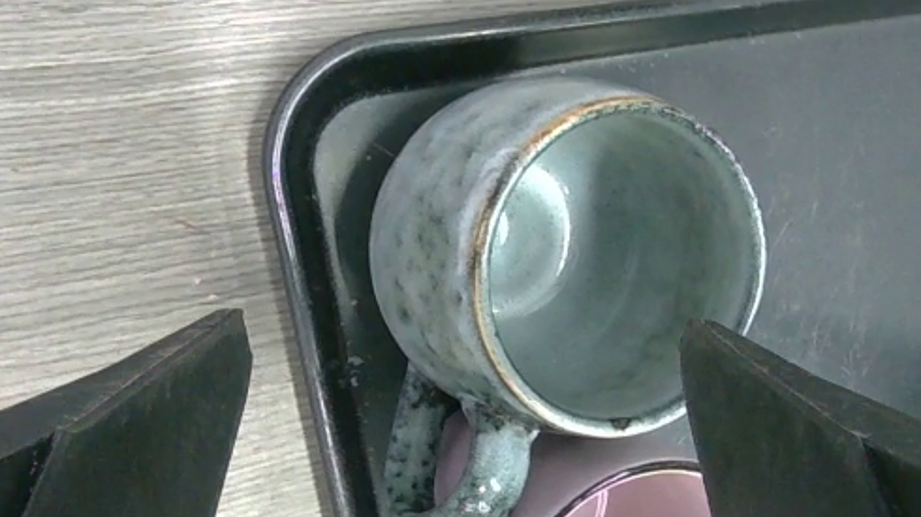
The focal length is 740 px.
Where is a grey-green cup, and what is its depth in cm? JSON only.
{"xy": [562, 219], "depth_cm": 24.6}
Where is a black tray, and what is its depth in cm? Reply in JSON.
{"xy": [893, 115], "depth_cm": 31.2}
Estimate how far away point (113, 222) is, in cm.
20.7
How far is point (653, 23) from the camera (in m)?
0.245
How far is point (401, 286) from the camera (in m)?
0.180
